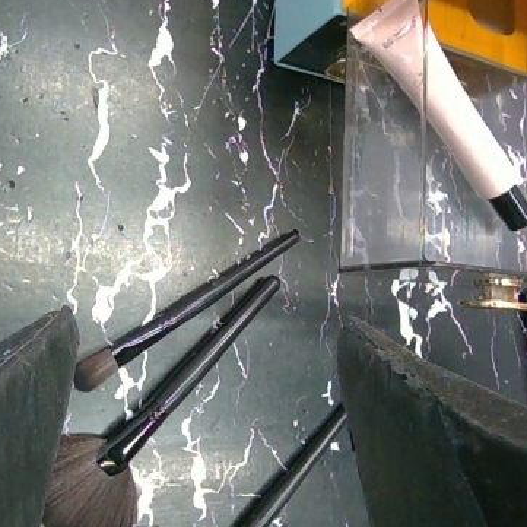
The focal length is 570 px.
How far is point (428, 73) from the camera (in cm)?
30.8
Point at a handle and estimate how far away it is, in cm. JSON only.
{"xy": [183, 380], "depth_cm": 32.0}
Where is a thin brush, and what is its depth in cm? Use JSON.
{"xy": [98, 365], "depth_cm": 30.5}
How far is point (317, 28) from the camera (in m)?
0.331
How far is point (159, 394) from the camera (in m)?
0.318
